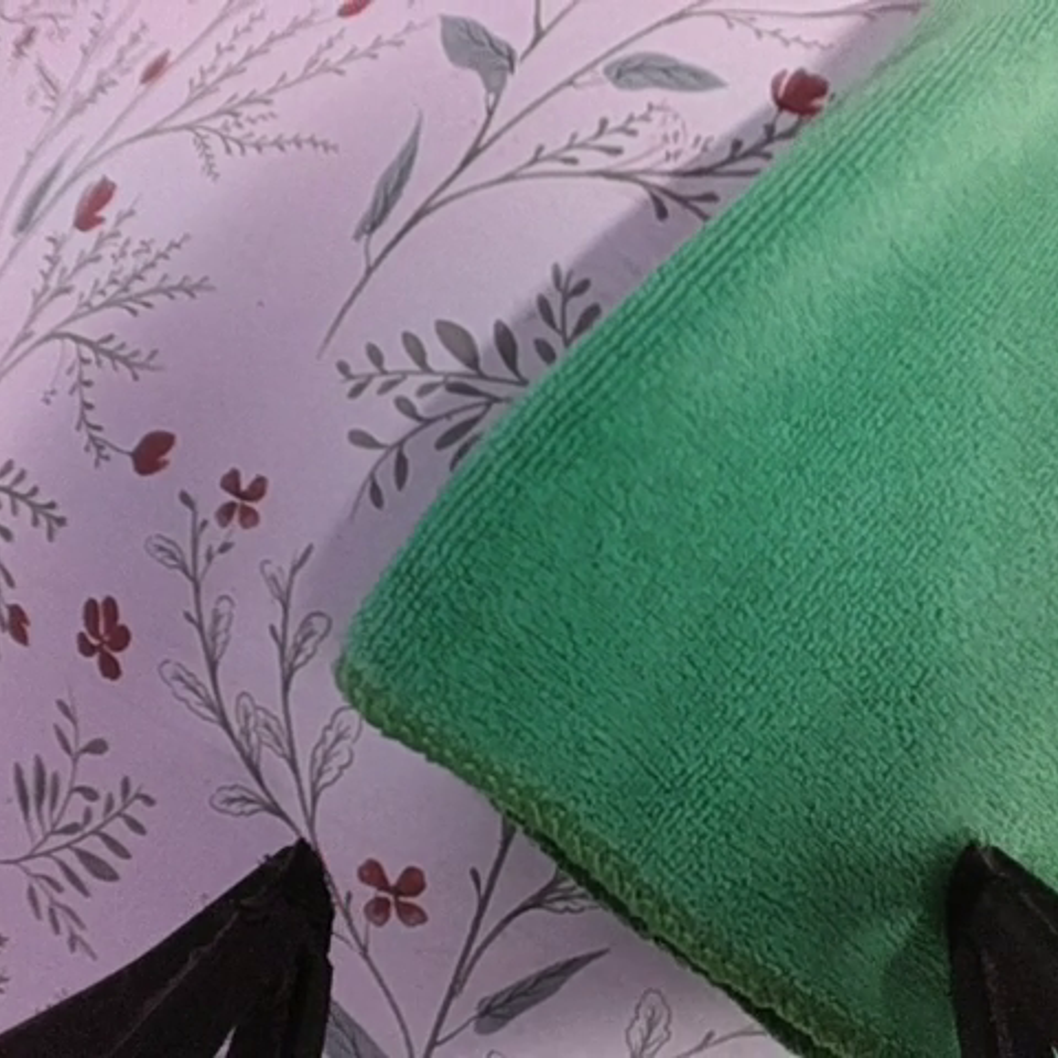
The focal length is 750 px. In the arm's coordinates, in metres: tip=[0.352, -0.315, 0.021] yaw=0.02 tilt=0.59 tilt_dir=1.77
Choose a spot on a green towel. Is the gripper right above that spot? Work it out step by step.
Green towel: pixel (920, 534)
Going straight down, the gripper lands at: (643, 890)
Error right in the picture ≈ 0.039 m
Error up in the picture ≈ 0.049 m
Picture right, in the arm's axes = (cos(yaw), sin(yaw)) = (cos(0.02), sin(0.02)) = (1.000, 0.020)
Picture up, in the arm's axes = (-sin(yaw), cos(yaw)) = (-0.020, 1.000)
Move = error right × picture right + error up × picture up = 0.039 × (1.000, 0.020) + 0.049 × (-0.020, 1.000) = (0.038, 0.050) m
Target = tip + move = (0.352, -0.315) + (0.038, 0.050) = (0.390, -0.265) m
Distance to move = √(0.038² + 0.050²) = 0.063 m
Lined up (within 0.02 m)? 0.063 ≥ 0.02, so no
